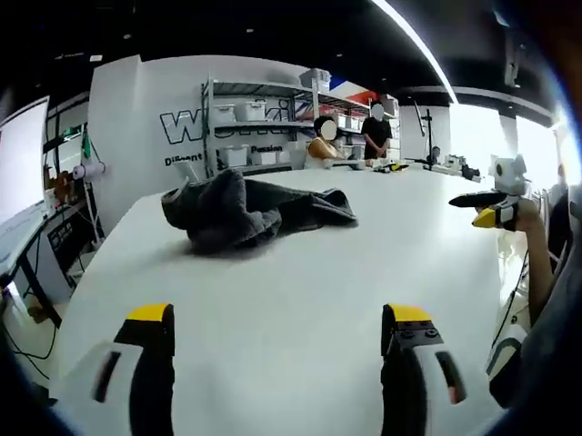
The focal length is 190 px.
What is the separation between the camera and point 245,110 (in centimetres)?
191.9

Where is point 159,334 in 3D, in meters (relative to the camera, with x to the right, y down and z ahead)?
(-0.059, 0.055, 0.063)

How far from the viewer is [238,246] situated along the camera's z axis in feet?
1.022

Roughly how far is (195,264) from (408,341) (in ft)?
0.914

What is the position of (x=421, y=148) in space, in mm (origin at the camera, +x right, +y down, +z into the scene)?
(3792, -1954, 4148)

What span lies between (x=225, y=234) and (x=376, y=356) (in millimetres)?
250

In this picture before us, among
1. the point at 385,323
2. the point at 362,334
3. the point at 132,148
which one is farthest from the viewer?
the point at 132,148

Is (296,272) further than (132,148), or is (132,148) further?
(132,148)

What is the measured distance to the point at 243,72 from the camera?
2.277m

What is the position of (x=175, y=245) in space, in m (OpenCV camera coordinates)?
(-0.209, 0.052, 0.318)

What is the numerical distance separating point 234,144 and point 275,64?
165.7 centimetres

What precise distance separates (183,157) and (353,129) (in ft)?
9.326

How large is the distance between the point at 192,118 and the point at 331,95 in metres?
2.156

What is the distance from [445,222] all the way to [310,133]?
316.0 centimetres

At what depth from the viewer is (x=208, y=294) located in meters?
0.201

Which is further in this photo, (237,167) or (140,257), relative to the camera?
(237,167)

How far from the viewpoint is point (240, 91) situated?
86.21 inches

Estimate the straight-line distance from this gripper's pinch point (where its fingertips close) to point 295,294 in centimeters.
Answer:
8.4

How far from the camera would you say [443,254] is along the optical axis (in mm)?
231

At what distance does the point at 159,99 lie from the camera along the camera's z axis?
5.802ft

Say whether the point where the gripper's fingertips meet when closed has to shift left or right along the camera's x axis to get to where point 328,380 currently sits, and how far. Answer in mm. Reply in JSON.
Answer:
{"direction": "right", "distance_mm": 34}

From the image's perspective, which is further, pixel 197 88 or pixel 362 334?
pixel 197 88

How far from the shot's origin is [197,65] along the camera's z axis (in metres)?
1.881

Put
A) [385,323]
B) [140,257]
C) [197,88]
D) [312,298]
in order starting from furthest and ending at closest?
[197,88] → [140,257] → [312,298] → [385,323]

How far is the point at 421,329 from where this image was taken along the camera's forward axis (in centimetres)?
6.3

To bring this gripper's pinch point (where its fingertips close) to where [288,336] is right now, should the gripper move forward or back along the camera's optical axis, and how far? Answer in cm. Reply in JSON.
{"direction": "forward", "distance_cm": 2.3}

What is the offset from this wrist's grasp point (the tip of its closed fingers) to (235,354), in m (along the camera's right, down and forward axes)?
(-0.041, 0.065, 0.003)
